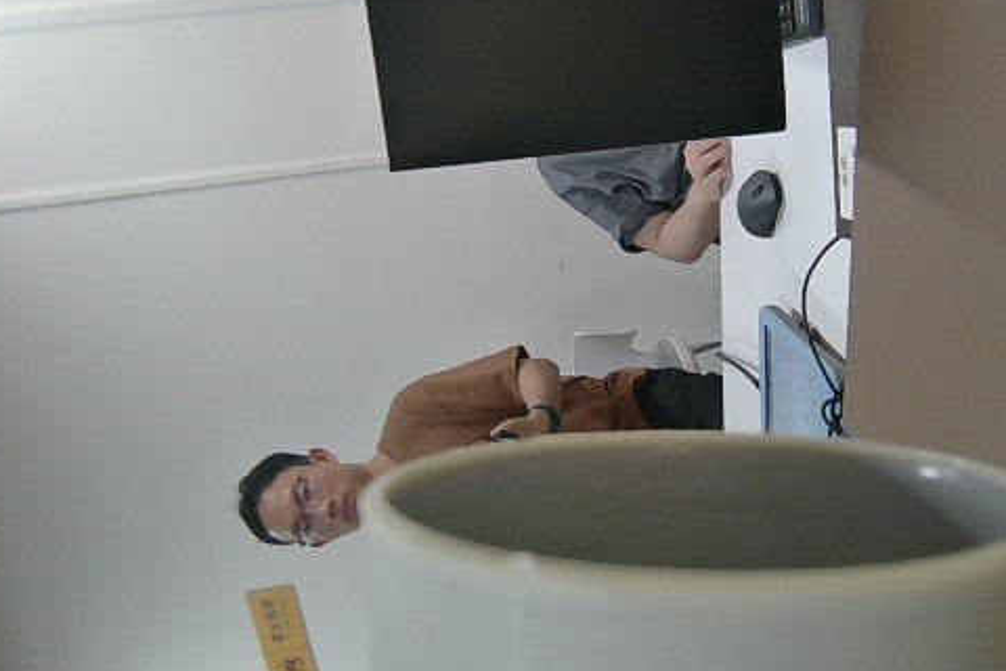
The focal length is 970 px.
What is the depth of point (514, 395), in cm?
201.4
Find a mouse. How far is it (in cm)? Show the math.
Pixel: (759, 200)
Endpoints: (758, 170), (758, 235)
Apparent size = 235 - 170 = 65 px
True size ≈ 8.4 cm
Depth = focal length × true size / apparent size = 970 × 8.4 / 65 = 125.4 cm
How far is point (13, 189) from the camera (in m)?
2.59
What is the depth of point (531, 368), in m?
2.02
